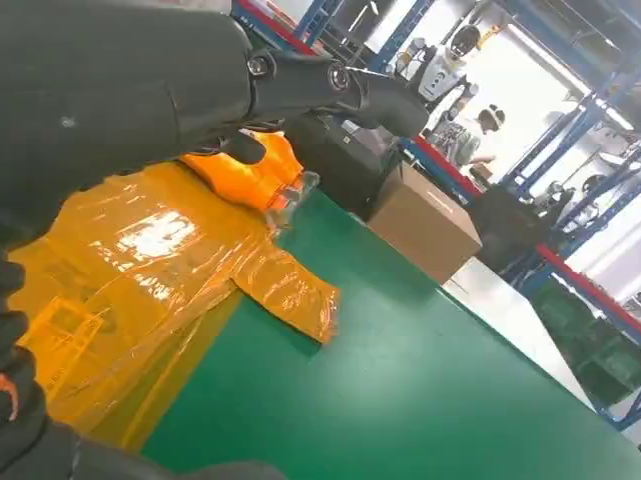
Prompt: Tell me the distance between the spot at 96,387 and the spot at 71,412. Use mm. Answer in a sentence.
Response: The spot at 96,387 and the spot at 71,412 sit about 22 mm from each other.

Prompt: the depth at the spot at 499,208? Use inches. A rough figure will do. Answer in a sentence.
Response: Looking through the camera, the spot at 499,208 is about 77 in away.

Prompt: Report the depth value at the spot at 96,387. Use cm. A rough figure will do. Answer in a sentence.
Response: The range from the camera to the spot at 96,387 is 27 cm.

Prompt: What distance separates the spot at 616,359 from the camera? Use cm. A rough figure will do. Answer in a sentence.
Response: From the viewpoint of this photo, the spot at 616,359 is 243 cm away.

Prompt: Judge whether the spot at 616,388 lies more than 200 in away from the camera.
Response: No

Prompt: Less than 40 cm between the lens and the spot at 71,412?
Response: Yes

